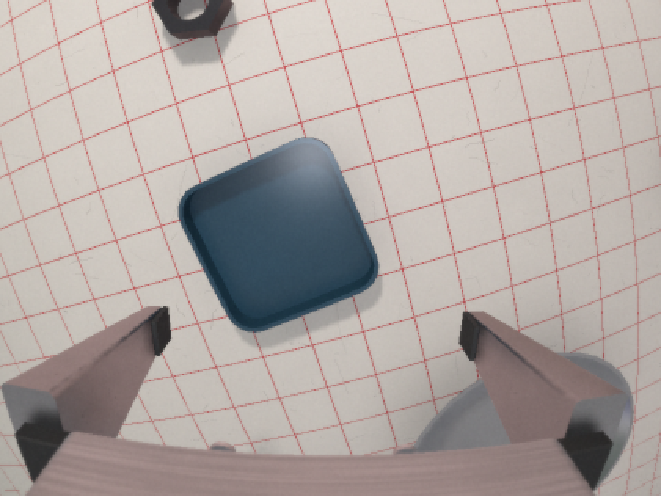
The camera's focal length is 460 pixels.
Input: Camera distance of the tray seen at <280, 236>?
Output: around 27 centimeters
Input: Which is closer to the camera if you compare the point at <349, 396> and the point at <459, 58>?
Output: the point at <459, 58>
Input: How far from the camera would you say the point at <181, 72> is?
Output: around 25 centimeters
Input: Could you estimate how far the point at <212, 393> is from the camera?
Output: around 31 centimeters
